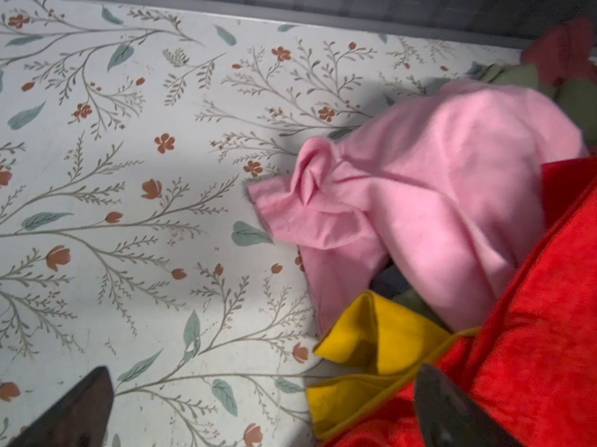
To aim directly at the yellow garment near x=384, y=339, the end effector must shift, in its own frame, down.
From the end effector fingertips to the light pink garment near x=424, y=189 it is 14 centimeters.
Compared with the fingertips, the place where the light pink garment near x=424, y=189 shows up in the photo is higher.
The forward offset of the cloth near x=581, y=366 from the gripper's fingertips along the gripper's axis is 2 centimeters.
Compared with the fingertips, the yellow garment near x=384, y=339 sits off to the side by 7 centimeters to the right.
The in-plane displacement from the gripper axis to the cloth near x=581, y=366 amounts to 13 centimeters to the right and 2 centimeters down.
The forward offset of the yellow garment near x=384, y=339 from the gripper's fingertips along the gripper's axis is 6 centimeters.
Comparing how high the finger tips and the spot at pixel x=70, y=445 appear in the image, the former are higher.
